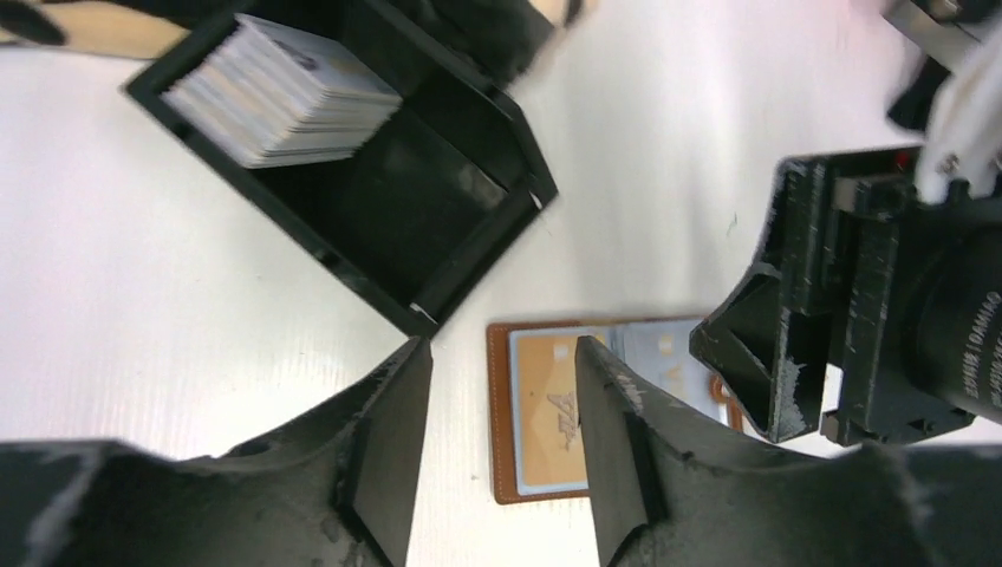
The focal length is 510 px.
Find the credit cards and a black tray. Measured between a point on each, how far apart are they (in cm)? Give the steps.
Credit cards: at (279, 88), depth ~ 24.0 cm
Black tray: at (343, 267), depth ~ 23.1 cm
Gap in the image plane ~ 9.2 cm
Depth gap = 24.0 - 23.1 = 0.9 cm
Straight-line distance = sqrt(gap in the image plane**2 + depth gap**2) = sqrt(9.2**2 + 0.9**2) = 9.2 cm
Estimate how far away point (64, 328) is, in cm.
27.9
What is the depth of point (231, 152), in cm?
23.3
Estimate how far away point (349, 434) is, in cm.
8.0
